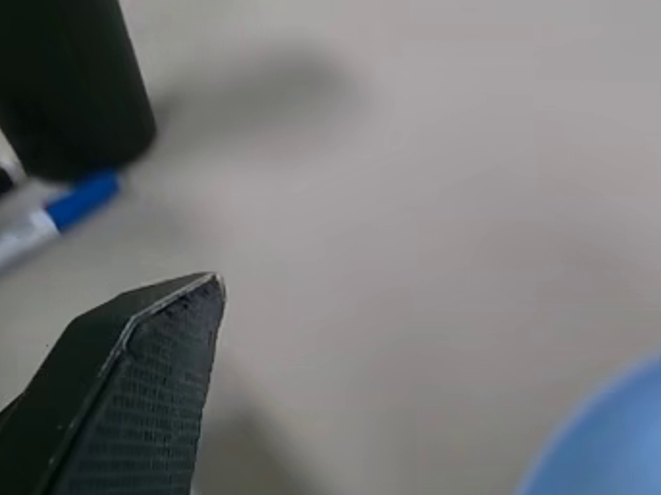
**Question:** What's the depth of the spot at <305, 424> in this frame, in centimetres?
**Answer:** 22.2 centimetres

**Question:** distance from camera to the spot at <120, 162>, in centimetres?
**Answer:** 33.9 centimetres

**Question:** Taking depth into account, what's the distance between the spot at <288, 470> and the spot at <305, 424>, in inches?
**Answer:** 0.6 inches

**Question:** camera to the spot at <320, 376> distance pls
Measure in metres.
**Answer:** 0.234 metres

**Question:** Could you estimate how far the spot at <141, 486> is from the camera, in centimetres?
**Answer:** 7.5 centimetres

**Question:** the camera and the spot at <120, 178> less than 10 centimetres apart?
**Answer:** No

